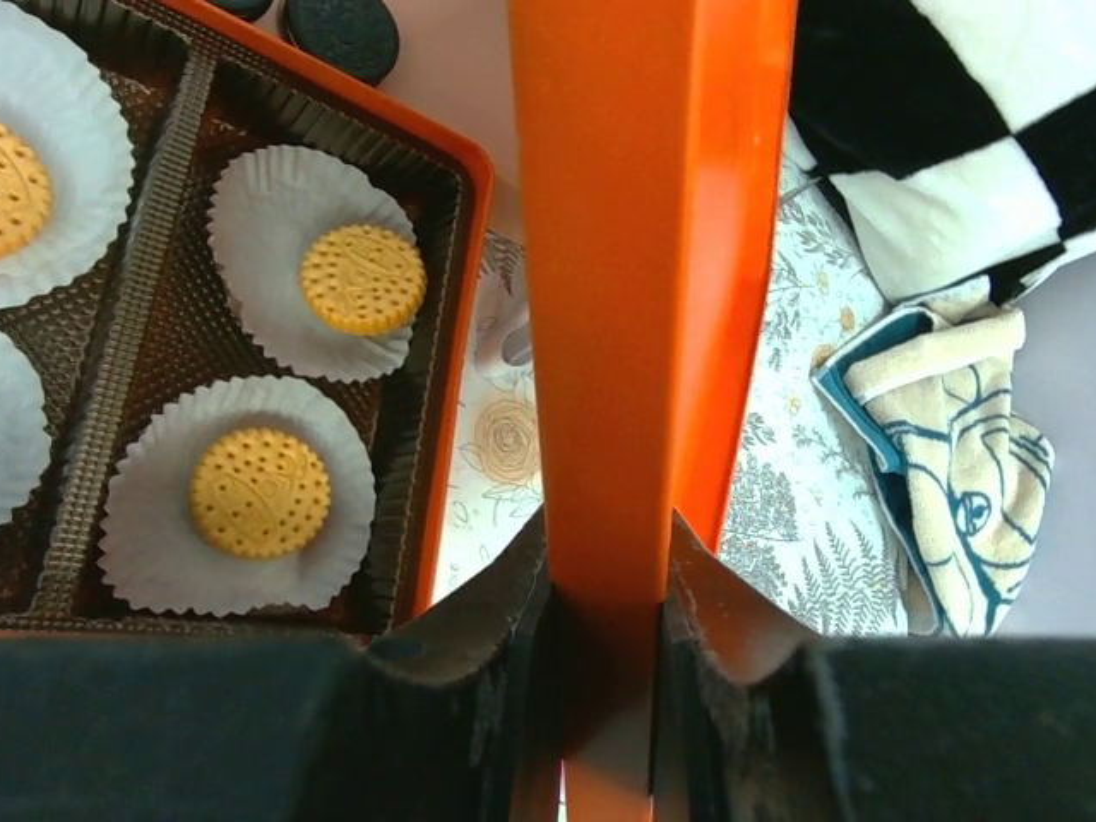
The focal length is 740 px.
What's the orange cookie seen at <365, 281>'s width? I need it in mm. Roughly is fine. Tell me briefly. My estimate is 46 mm.
